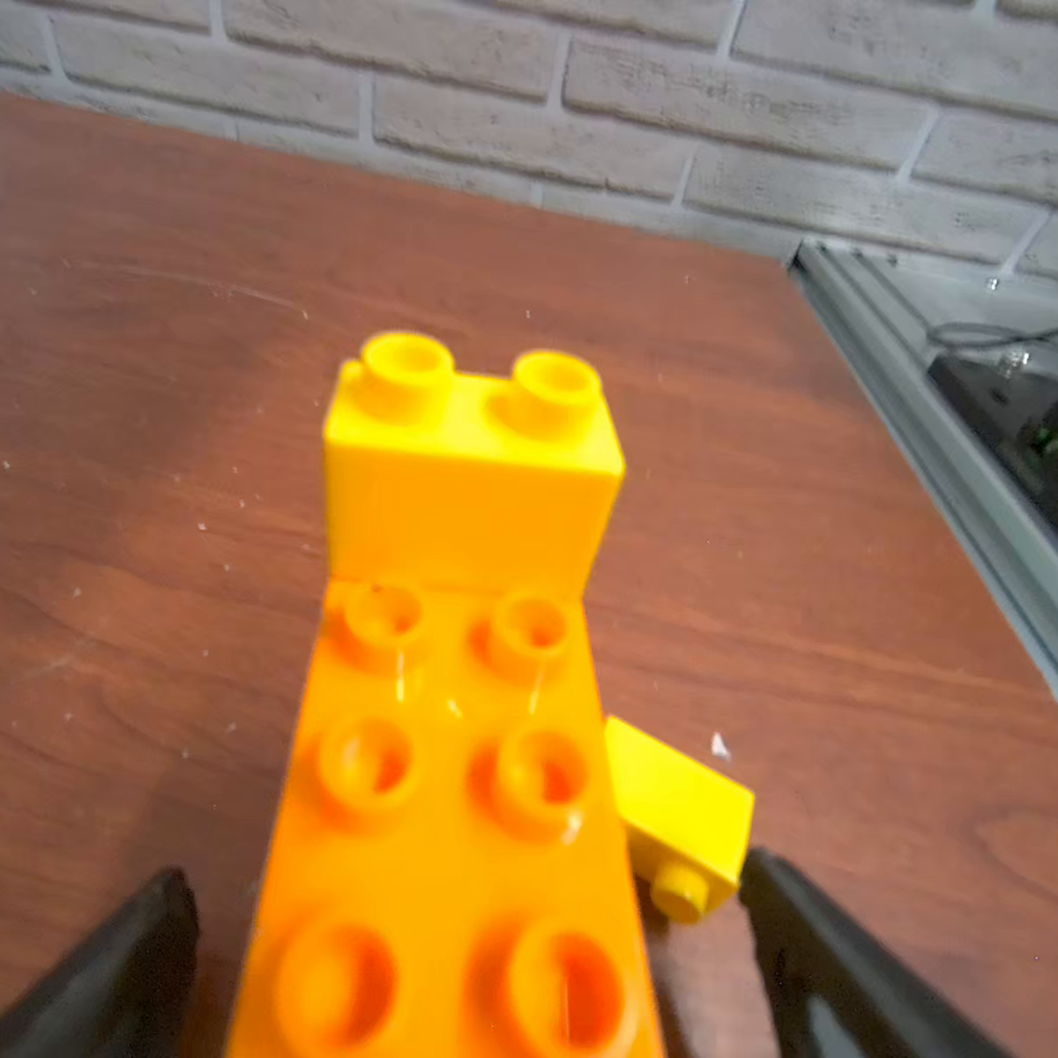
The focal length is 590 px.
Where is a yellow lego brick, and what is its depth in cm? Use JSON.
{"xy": [475, 468], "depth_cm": 7.4}
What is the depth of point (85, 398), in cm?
19.9
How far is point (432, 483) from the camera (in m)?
0.075
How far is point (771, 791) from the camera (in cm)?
13.3
